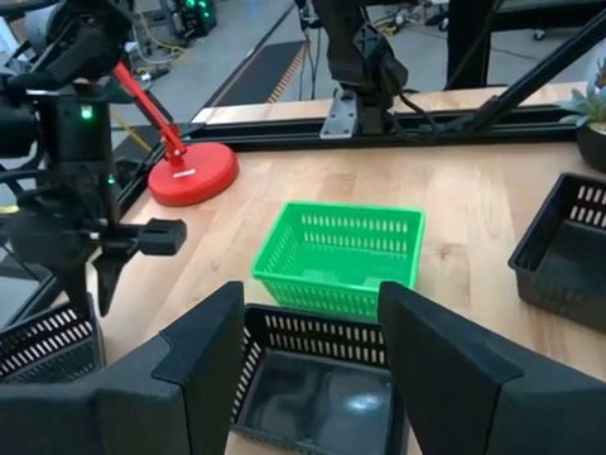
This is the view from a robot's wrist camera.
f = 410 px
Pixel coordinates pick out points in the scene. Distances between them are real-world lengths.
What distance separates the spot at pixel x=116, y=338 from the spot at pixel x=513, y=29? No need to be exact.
approx. 95 cm

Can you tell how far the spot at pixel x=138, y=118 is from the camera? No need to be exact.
approx. 336 cm

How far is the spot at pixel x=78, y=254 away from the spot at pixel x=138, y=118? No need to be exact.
approx. 343 cm

